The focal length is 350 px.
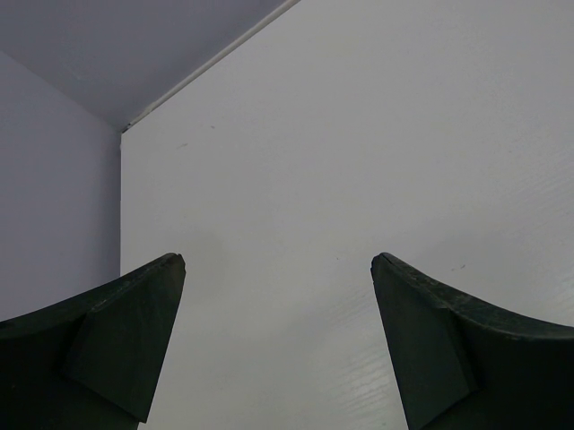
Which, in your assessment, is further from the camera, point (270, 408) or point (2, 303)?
point (2, 303)

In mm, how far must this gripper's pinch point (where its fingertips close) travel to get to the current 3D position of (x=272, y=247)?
201

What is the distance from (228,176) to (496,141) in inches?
11.12

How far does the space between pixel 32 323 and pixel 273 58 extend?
0.480 metres

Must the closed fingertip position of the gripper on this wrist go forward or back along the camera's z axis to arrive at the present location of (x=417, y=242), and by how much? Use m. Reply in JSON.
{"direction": "forward", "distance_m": 0.132}

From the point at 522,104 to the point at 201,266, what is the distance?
0.339 m

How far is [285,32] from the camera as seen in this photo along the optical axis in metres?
0.495

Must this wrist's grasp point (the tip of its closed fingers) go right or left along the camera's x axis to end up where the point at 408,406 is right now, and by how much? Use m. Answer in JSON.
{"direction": "right", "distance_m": 0.044}

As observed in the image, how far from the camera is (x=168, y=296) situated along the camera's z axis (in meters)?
0.129

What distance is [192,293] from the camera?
376mm

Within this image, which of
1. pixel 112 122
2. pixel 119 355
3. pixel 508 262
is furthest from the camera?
pixel 112 122

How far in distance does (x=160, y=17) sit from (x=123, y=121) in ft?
0.677

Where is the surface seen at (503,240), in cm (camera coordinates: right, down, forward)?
(15.4, 1.5, 25.1)

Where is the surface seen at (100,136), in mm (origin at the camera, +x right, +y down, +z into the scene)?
(-331, -146, 608)

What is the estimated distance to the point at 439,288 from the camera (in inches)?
3.96

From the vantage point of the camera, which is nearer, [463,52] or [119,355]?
[119,355]

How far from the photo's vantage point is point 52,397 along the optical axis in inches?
2.61

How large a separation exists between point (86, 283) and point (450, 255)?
0.424 metres

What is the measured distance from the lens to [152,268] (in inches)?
4.67

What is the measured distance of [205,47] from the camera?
22.98 inches

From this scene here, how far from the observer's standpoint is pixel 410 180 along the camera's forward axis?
306 millimetres

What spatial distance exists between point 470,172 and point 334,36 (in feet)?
0.867

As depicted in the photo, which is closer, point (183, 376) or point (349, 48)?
point (183, 376)

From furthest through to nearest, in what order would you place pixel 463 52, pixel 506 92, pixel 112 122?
1. pixel 112 122
2. pixel 463 52
3. pixel 506 92

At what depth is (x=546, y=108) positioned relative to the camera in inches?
10.77

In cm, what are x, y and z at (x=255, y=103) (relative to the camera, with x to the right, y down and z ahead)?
(-4.5, -15.4, 46.1)

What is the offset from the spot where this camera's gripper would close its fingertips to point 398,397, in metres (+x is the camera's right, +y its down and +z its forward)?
(0.082, 0.107, 0.093)
